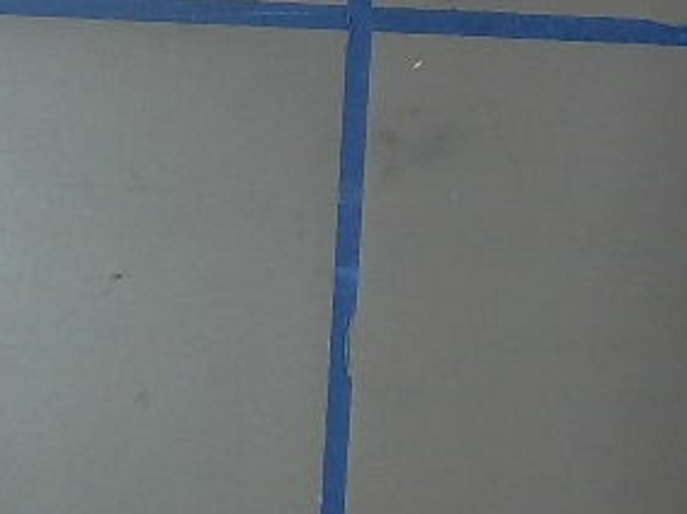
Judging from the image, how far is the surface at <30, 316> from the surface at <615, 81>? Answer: 258 millimeters
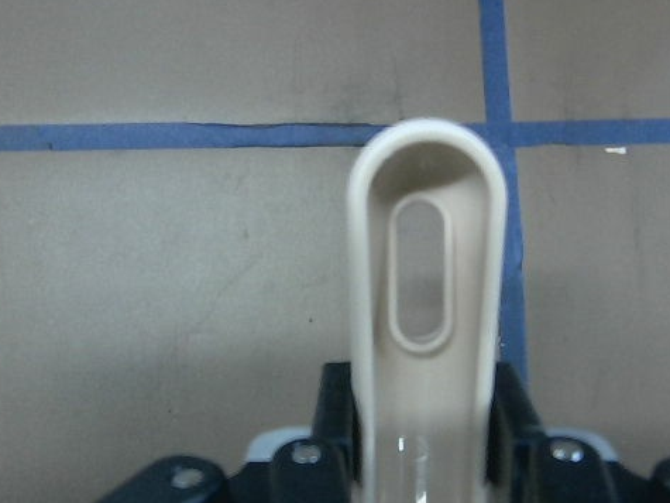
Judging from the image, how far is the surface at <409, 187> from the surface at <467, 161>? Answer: 20 millimeters
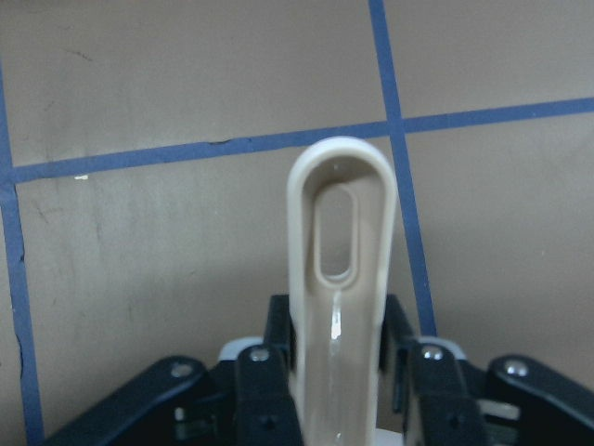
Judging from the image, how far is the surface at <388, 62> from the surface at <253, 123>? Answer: 94 millimeters
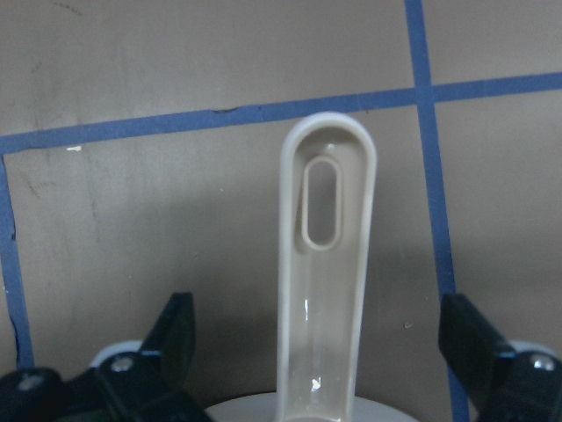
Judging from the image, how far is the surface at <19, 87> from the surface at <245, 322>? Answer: 175 millimeters
